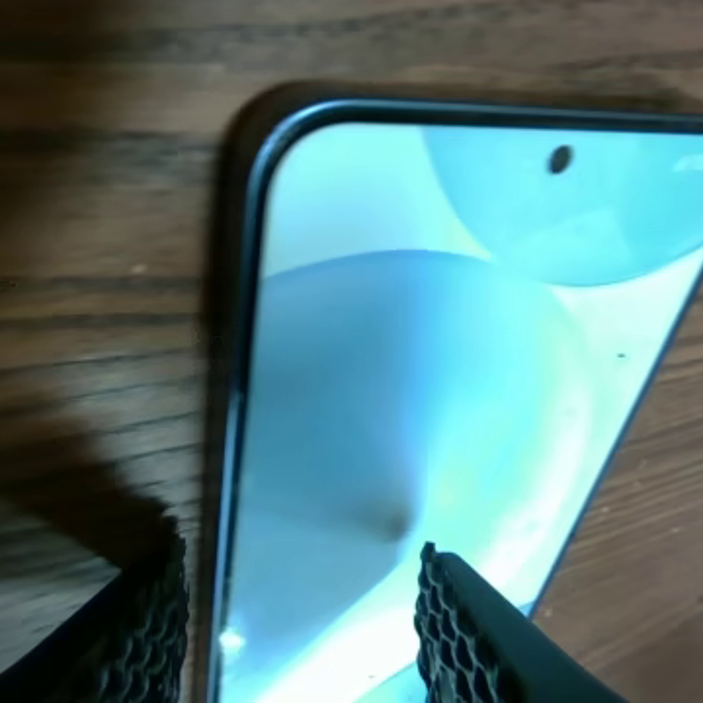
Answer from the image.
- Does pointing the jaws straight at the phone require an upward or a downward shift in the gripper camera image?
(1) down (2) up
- 2
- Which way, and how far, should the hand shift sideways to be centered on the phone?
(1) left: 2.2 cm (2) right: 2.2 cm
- 2
